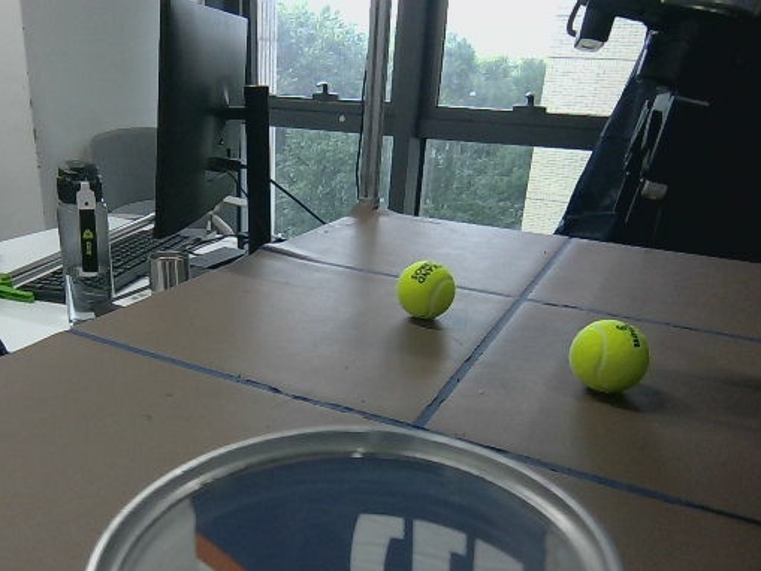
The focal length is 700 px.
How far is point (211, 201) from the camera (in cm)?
120.0
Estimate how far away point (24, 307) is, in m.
1.11
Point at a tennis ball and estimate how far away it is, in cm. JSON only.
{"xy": [607, 350], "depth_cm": 61.7}
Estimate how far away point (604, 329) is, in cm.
62.8
